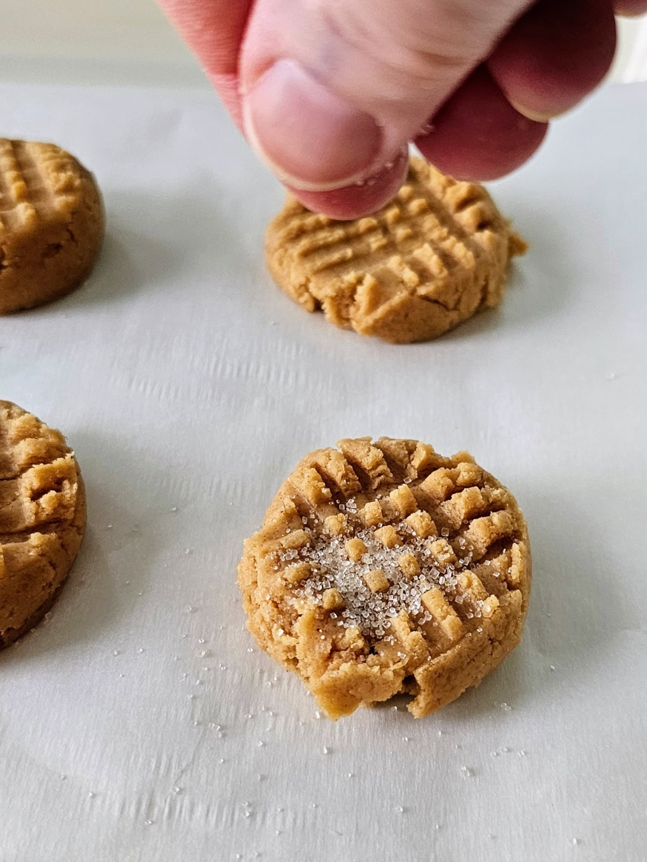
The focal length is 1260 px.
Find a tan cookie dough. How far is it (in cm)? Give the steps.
Position in the image: (388, 574)
Edge pixels: (243, 595), (528, 554)
Apparent size = sqrt((528 - 243)**2 + (595 - 554)**2) = 288 px
True size ~ 5.0 cm
Distance from the camera = focal length * true size / apparent size = 1260 * 5.0 / 288 = 21.9 cm
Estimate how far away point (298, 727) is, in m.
0.22
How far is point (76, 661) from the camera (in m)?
0.22
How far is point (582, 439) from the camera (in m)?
0.27
